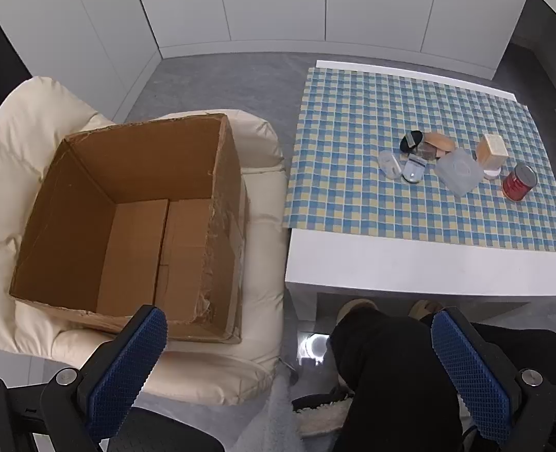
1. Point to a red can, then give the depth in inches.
(518, 180), 17.8in
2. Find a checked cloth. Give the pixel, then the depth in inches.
(352, 117), 23.7in
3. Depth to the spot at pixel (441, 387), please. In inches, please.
11.2in
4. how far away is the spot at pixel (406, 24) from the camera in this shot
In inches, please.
44.2in
